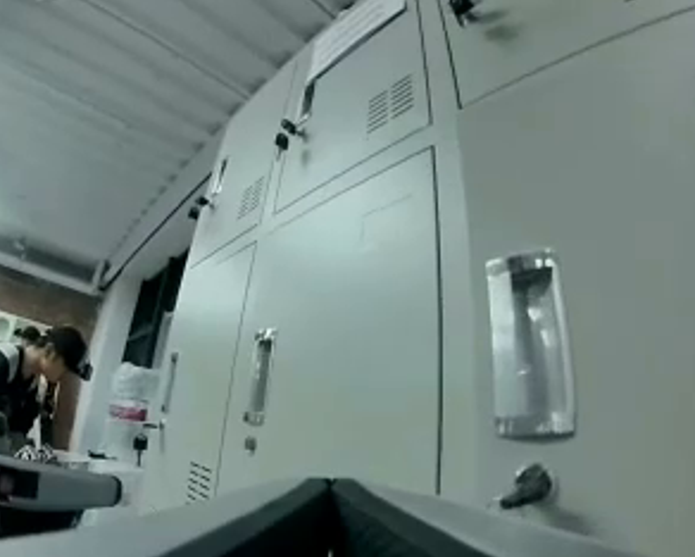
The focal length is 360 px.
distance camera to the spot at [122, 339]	383.1 centimeters
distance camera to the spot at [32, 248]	381.5 centimeters
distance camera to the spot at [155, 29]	158.8 centimeters
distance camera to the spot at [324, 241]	39.6 centimeters
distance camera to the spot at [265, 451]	34.2 centimeters
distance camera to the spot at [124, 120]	216.5 centimeters
